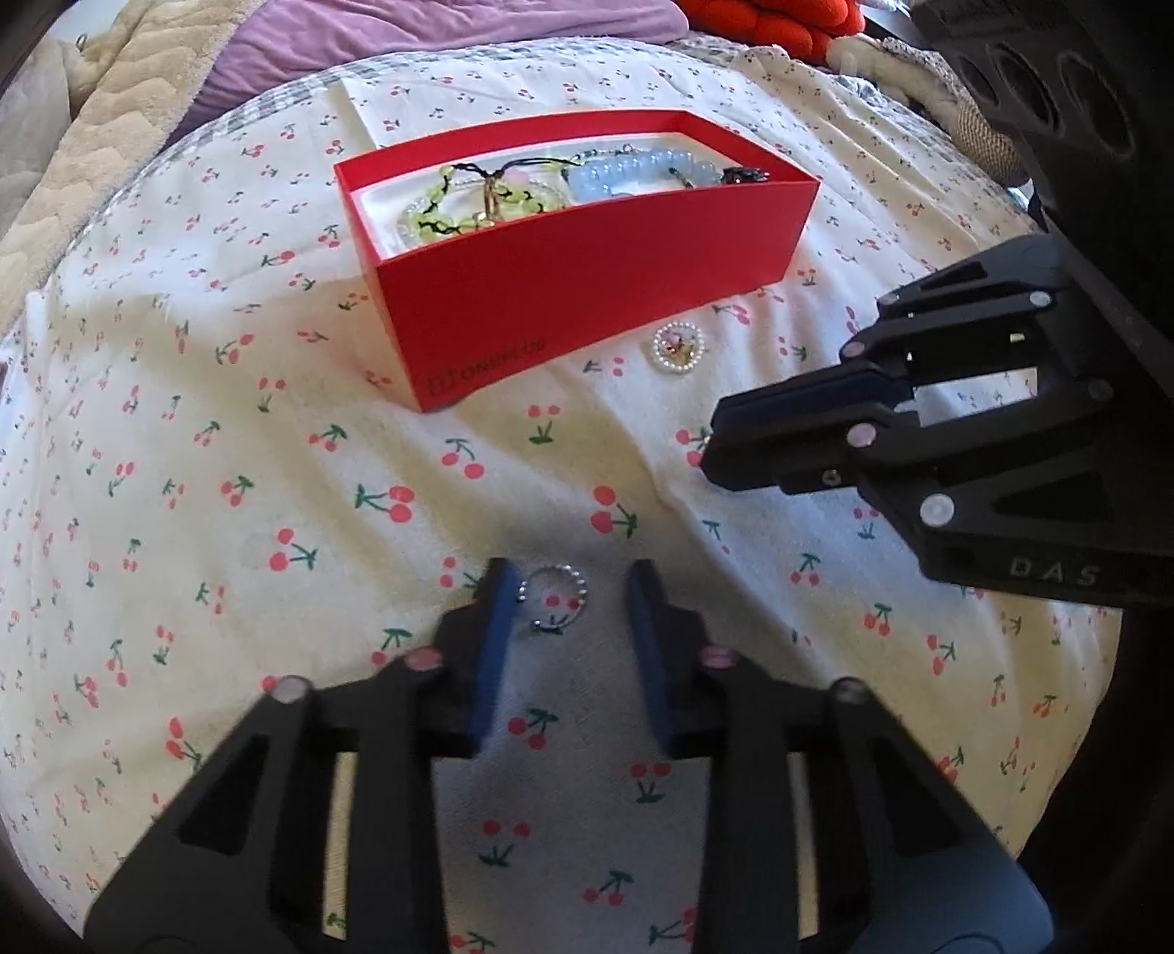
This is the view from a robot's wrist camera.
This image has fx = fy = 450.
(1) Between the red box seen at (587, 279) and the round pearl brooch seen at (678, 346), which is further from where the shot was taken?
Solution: round pearl brooch
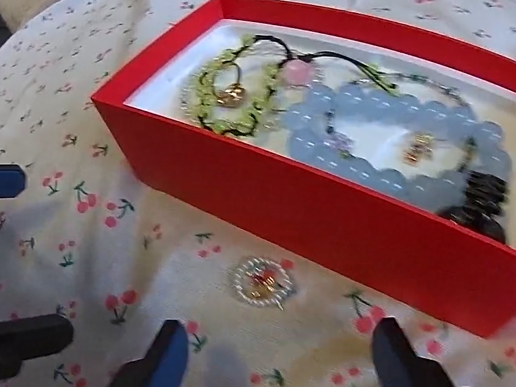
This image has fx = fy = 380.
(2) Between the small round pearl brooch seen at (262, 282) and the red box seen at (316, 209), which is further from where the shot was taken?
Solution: small round pearl brooch
